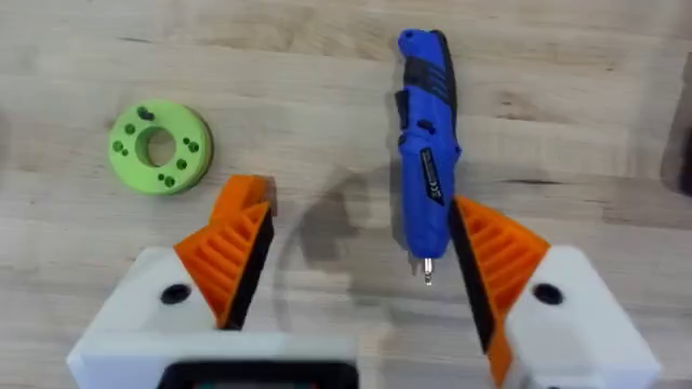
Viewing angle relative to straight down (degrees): 1
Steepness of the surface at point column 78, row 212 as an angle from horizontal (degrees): 0
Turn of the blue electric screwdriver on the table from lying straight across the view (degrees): 87
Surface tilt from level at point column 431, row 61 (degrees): 3
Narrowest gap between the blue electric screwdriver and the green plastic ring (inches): 7
